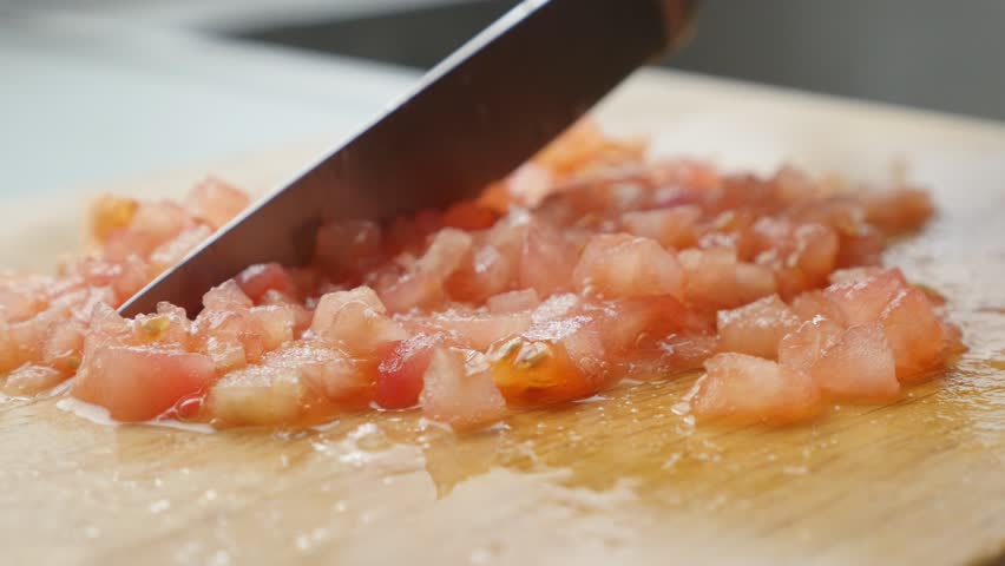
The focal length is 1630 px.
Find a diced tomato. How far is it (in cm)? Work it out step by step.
Position in the image: (140, 380)
Opposite edges: (73, 386), (215, 374)
Apparent size = sqrt((215 - 73)^2 + (386 - 374)^2) = 143 px
Real size: about 1.5 cm
Distance from the camera = focal length * real size / apparent size = 1630 * 1.5 / 143 = 17.1 cm
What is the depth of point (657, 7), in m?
0.22
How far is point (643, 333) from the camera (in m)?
0.19
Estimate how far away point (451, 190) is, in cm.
22.3
